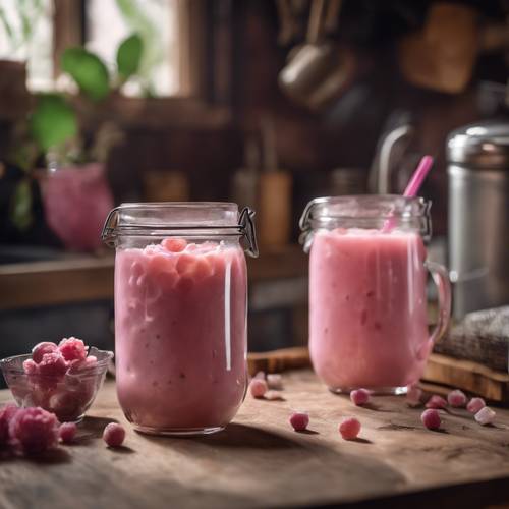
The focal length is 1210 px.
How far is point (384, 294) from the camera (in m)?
0.890
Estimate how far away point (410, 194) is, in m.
0.905
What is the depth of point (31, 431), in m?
0.722
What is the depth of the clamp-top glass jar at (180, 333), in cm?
77.1
